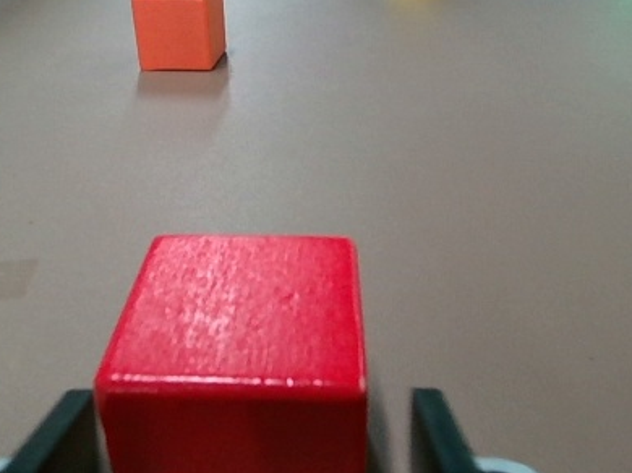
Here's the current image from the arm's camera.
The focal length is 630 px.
- If the gripper traveled in a straight line from the camera to each object, which trip would be shorter, the red block located at (x=230, y=378) or the orange block located at (x=177, y=13)?
- The red block
- In a depth map where nearer surfaces are rendered brighter, which of the orange block located at (x=177, y=13) or the red block located at (x=230, y=378) would appear darker?
- The orange block
